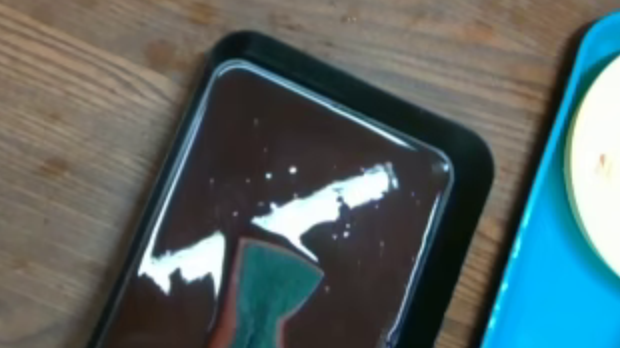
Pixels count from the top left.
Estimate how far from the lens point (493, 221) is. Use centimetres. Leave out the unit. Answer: 44.9
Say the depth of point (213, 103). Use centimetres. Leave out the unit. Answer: 40.1
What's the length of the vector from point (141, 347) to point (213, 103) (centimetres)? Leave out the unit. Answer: 15.4
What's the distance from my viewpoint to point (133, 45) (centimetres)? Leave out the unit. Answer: 39.6
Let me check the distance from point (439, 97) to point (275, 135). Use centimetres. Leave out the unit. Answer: 11.8
